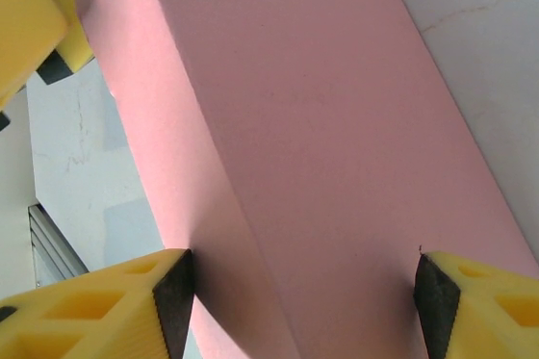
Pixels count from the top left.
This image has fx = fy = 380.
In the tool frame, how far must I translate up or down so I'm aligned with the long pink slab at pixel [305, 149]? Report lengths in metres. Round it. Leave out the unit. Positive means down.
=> -0.03
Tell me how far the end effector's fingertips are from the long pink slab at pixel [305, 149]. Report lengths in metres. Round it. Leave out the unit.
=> 0.03
